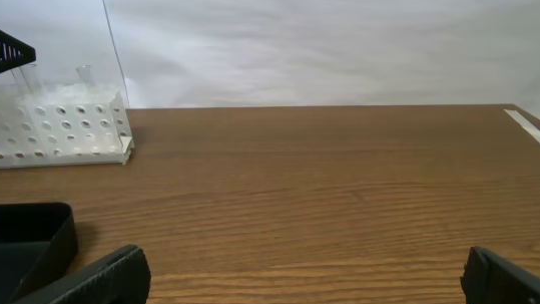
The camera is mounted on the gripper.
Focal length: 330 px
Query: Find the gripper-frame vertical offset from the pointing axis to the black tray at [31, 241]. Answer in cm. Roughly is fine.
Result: down: 14
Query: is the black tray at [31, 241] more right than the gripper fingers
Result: no
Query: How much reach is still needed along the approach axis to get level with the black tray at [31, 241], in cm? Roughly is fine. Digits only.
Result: 17
